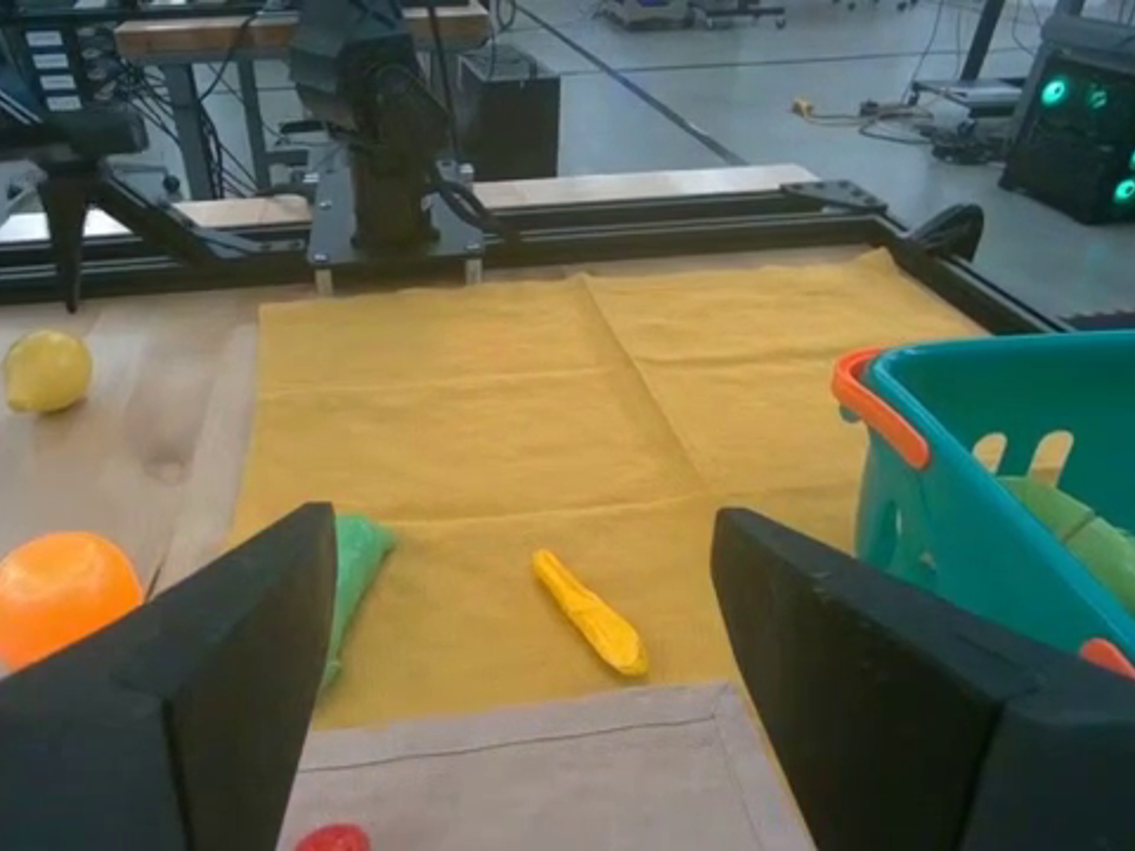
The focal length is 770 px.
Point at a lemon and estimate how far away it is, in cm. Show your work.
Pixel: (46, 367)
Endpoints: (47, 332), (47, 412)
Apparent span = 412 - 332 = 80 px
Actual span ≈ 4.3 cm
Depth = focal length × actual span / apparent span = 770 × 4.3 / 80 = 41.4 cm
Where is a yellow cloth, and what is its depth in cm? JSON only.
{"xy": [523, 417], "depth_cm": 40.9}
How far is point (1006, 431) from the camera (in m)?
0.30
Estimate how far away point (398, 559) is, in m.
0.33
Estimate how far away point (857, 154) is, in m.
3.12
